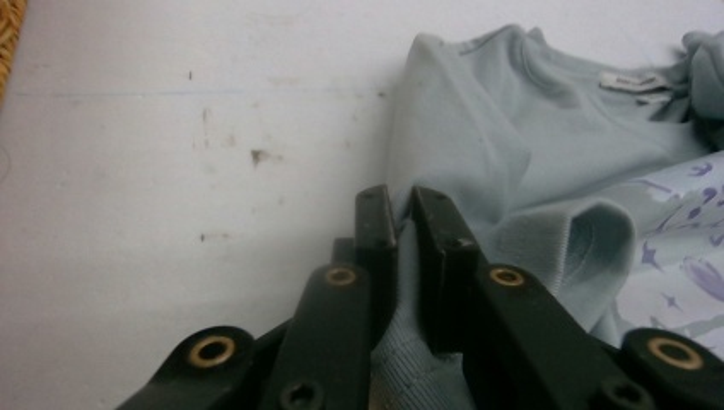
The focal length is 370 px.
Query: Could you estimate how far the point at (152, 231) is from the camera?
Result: 13.2 cm
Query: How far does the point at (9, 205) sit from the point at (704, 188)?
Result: 28.5 cm
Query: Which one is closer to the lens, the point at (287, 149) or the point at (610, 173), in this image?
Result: The point at (287, 149)
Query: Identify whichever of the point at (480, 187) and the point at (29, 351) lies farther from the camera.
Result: The point at (480, 187)
